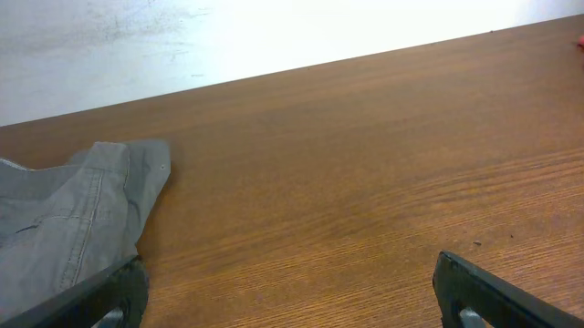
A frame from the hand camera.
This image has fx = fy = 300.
Prompt: How far ahead, along the approach direction, is the grey cloth at pixel column 76, row 205 from the gripper fingers in m? Roughly is fine. Number only.
Response: 0.16

Prompt: Which side of the fingers is the grey cloth at pixel column 76, row 205 on, and how far over in m? Roughly is fine.
Response: left by 0.20

